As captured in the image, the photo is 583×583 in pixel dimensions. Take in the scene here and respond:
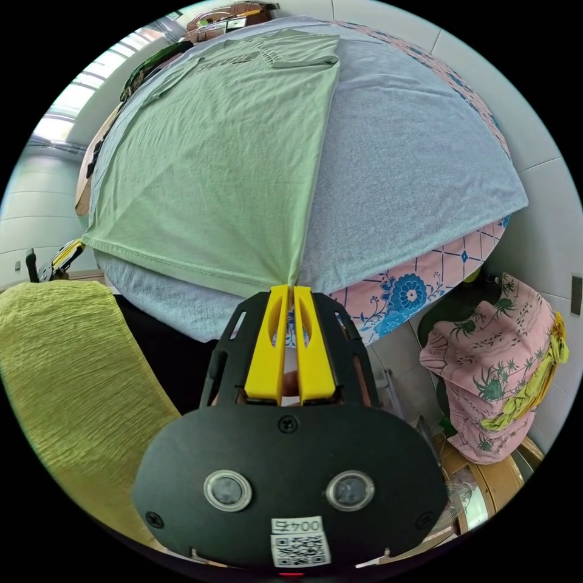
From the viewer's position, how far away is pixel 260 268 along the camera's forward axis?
8.46 inches

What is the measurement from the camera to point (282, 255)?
0.679 feet

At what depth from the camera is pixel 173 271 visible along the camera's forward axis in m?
0.23
